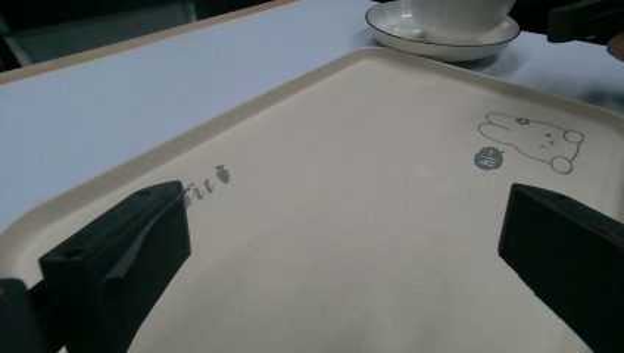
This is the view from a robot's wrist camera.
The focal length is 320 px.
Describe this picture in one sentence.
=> Two dark gripper fingers are held open over a cream tray printed with small grey drawings and lettering, with a white cup or bowl on a dark-rimmed saucer behind it on a pale table.
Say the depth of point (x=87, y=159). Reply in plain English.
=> It's 28.3 centimeters away.
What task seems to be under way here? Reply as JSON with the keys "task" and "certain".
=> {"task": "possibly placing something on the tray or moving the cup and saucer onto it, as the open gripper is over the empty tray", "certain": false}
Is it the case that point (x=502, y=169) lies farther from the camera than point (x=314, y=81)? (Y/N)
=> N
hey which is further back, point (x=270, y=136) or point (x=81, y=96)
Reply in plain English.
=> Point (x=81, y=96) is the more distant one.
